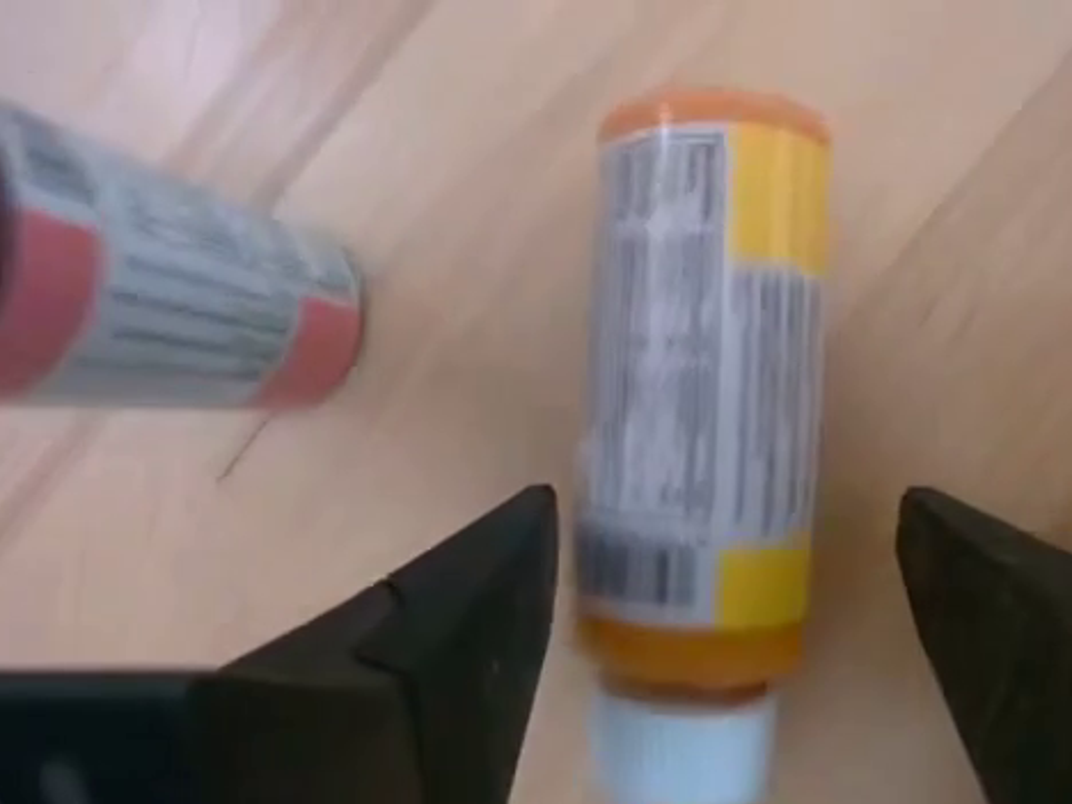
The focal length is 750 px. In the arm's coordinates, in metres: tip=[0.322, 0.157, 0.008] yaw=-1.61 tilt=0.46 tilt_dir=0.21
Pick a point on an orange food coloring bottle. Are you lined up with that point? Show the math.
Orange food coloring bottle: pixel (697, 376)
Where the gripper would land: (719, 536)
Offset right in the picture ≈ -0.002 m
Offset up in the picture ≈ 0.022 m
Picture right, in the arm's axes = (cos(yaw), sin(yaw)) = (cos(-1.61), sin(-1.61)) = (-0.039, -0.999)
Picture up, in the arm's axes = (-sin(yaw), cos(yaw)) = (0.999, -0.039)
Move = offset right × picture right + offset up × picture up = -0.002 × (-0.039, -0.999) + 0.022 × (0.999, -0.039) = (0.022, 0.001) m
Goal = tip + move = (0.322, 0.157) + (0.022, 0.001) = (0.344, 0.158) m
Distance to move = √(0.022² + 0.001²) = 0.022 m
Lined up (within 0.02 m)? 0.022 ≥ 0.02, so no
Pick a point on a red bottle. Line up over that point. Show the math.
Red bottle: pixel (136, 273)
Where the gripper would land: (719, 536)
Offset right in the picture ≈ -0.067 m
Offset up in the picture ≈ 0.032 m
Picture right, in the arm's axes = (cos(yaw), sin(yaw)) = (cos(-1.61), sin(-1.61)) = (-0.039, -0.999)
Picture up, in the arm's axes = (-sin(yaw), cos(yaw)) = (0.999, -0.039)
Move = offset right × picture right + offset up × picture up = -0.067 × (-0.039, -0.999) + 0.032 × (0.999, -0.039) = (0.035, 0.066) m
Goal = tip + move = (0.322, 0.157) + (0.035, 0.066) = (0.357, 0.223) m
Distance to move = √(0.035² + 0.066²) = 0.075 m
Lined up before the move (within 0.02 m)? 0.075 ≥ 0.02, so no
